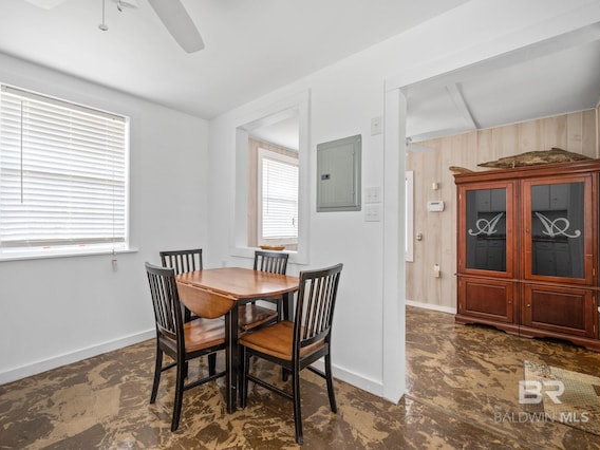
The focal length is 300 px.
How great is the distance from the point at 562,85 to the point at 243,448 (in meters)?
3.76

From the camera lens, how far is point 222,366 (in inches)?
95.9

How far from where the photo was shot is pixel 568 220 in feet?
10.2

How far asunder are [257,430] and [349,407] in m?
0.61

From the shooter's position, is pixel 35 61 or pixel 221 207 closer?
pixel 35 61

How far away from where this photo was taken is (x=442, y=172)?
4.20 metres

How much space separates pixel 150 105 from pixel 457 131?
369 centimetres

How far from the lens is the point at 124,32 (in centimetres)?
191

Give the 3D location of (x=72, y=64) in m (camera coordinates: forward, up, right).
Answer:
(2.29, 1.27, -1.80)

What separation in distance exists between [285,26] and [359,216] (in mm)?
1355

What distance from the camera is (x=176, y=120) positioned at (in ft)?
10.7

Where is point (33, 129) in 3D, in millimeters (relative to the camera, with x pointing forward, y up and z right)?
(2311, 769, -2150)

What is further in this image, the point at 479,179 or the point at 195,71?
the point at 479,179

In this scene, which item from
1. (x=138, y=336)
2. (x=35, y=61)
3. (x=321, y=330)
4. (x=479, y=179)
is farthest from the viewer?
(x=479, y=179)

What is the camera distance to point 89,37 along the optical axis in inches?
76.9

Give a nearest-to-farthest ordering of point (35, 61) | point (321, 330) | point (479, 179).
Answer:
point (321, 330) → point (35, 61) → point (479, 179)

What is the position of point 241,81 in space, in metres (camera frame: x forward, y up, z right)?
(2.65, 1.28, -0.53)

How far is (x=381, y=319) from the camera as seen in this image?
2.11 metres

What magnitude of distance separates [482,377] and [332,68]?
8.79 ft

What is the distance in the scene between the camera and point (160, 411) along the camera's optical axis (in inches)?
71.8

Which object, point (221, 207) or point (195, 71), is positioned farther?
point (221, 207)

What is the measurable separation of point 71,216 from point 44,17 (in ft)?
4.90

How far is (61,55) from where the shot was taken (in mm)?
2153
